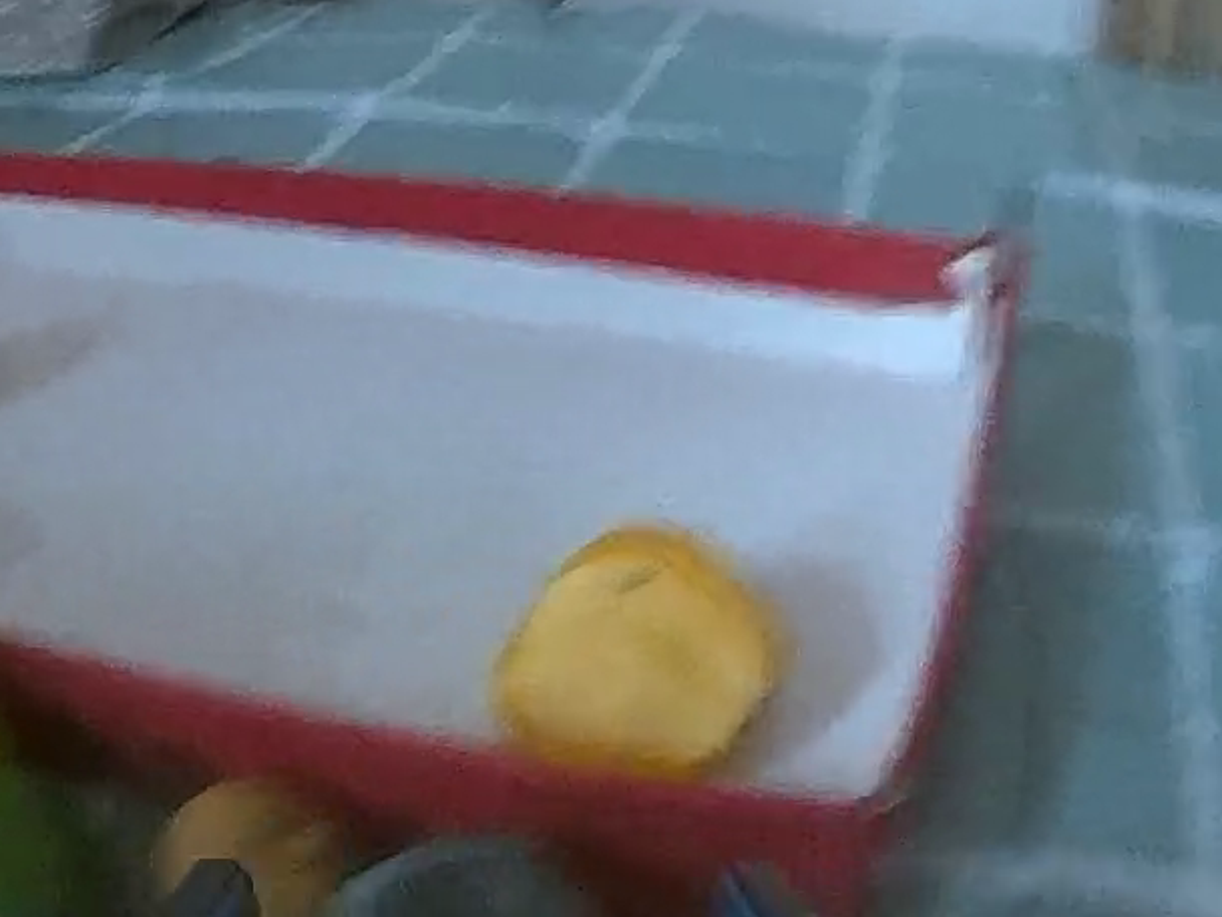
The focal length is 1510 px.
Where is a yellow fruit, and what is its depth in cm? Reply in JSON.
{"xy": [646, 654], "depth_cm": 23.7}
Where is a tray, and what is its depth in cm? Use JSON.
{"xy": [266, 445], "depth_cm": 33.5}
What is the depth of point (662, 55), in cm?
59.3
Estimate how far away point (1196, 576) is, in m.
0.287
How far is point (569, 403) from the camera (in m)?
0.344
